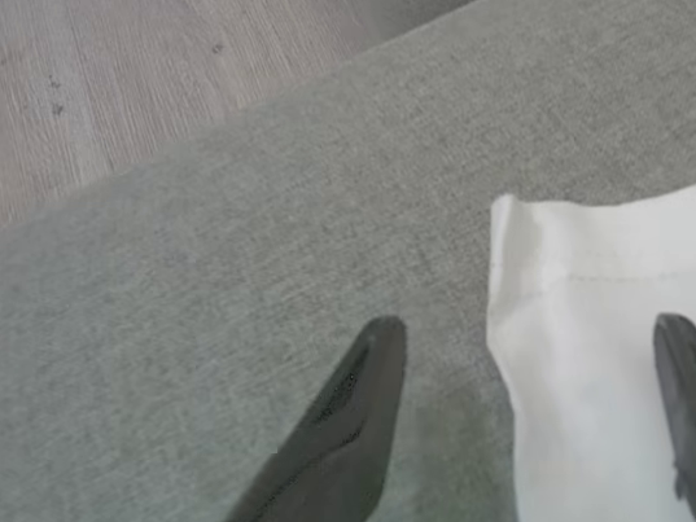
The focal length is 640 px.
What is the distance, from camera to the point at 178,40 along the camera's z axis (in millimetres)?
692

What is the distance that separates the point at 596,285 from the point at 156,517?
91mm

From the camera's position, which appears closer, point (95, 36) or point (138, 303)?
point (138, 303)

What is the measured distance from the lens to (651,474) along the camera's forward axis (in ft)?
0.31

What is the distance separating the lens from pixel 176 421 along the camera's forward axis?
134 millimetres

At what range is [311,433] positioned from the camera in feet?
0.28

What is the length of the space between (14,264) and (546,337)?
0.414 feet

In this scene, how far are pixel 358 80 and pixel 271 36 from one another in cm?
53.3

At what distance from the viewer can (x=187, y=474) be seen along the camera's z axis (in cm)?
12.8

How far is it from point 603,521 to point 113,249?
0.402ft

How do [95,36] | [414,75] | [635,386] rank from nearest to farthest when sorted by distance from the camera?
[635,386], [414,75], [95,36]

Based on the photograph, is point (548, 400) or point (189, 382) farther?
point (189, 382)

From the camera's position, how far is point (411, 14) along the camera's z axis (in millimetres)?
351

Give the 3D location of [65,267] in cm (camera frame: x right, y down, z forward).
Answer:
(-6.2, 0.2, 16.5)

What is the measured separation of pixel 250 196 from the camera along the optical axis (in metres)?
0.16

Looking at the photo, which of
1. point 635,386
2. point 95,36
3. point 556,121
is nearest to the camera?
point 635,386

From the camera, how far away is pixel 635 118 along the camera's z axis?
12.9 centimetres

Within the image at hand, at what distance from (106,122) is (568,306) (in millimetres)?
636

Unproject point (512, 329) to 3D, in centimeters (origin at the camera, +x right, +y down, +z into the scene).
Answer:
(3.0, 1.3, 11.4)

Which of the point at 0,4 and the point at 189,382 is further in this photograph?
the point at 0,4

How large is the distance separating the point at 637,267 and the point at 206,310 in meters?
0.09

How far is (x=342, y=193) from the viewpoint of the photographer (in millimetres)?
147

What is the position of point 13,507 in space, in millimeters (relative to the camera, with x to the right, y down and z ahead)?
(-62, 47, 138)
